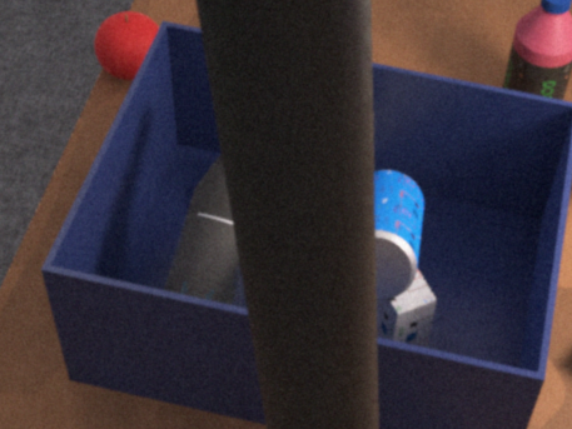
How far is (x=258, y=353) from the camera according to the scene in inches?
20.75

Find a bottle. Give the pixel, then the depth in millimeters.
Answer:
(545, 46), 1167 millimeters

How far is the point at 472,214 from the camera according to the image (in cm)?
118.4

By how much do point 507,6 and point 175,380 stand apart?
652mm

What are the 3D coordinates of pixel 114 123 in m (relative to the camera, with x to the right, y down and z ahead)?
(-0.149, -0.080, 1.028)

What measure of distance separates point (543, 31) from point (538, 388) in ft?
1.410

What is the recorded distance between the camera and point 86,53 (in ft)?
7.270

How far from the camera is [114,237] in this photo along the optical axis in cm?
108.6

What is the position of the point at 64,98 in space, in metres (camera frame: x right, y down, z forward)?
(-0.400, -0.211, 2.142)

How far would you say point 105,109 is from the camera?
1271 mm

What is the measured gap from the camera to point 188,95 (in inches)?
46.23

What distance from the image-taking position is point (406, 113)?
1.113 metres

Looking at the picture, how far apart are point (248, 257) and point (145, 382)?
592 mm

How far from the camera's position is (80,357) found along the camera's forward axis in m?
1.024
